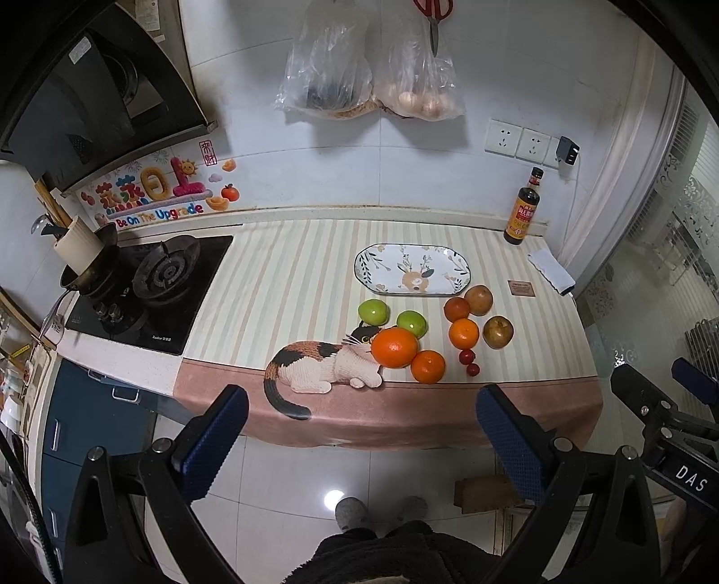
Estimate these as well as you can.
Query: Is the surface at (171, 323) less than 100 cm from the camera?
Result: Yes
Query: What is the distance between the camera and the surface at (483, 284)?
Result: Around 63.1 cm
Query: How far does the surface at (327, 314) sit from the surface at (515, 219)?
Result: Around 56.9 cm
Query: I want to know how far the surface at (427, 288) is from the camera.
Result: Around 61.4 cm
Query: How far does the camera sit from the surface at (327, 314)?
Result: Around 58.9 cm
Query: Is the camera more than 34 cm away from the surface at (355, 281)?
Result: Yes
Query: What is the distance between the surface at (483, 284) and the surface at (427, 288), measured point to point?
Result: Around 15.2 cm
